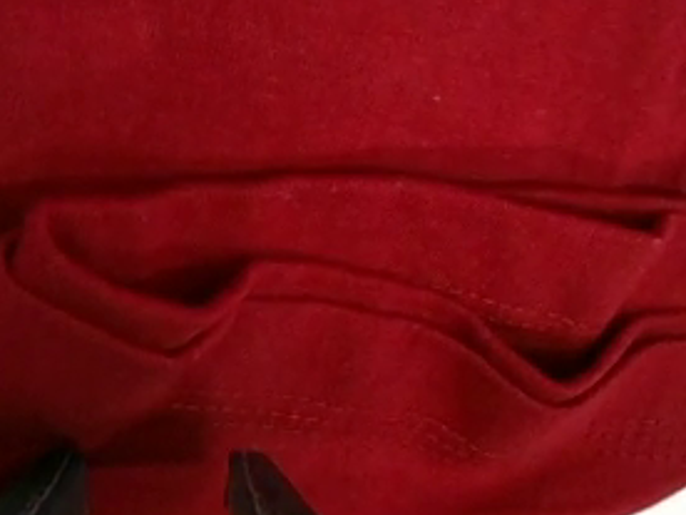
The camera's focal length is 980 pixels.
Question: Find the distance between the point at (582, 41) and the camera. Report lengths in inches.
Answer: around 6 in

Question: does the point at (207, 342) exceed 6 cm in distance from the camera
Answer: yes

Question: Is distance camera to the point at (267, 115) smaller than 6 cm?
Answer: no

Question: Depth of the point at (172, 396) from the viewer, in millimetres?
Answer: around 142 mm

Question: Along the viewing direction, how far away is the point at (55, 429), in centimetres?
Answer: around 13 cm

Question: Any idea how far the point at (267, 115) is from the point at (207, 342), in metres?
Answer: around 0.03 m

